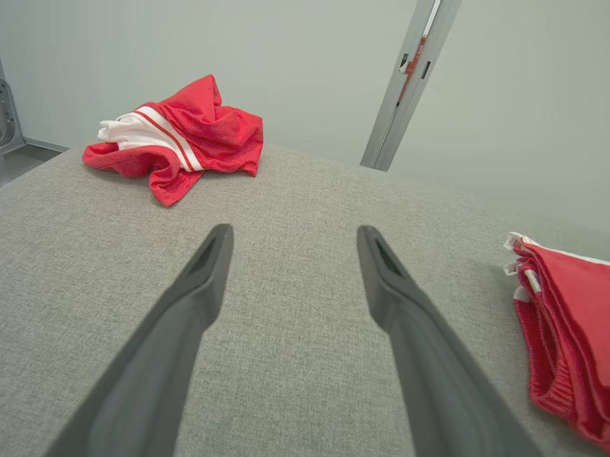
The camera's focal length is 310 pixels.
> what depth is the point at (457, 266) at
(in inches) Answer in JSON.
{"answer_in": 11.7}
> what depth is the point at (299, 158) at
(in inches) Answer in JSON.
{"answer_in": 16.9}
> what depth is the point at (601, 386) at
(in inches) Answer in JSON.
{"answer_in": 7.0}
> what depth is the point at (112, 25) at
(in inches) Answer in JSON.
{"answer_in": 25.4}
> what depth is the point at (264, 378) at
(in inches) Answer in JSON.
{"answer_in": 7.2}
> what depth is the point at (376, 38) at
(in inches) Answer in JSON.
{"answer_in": 24.7}
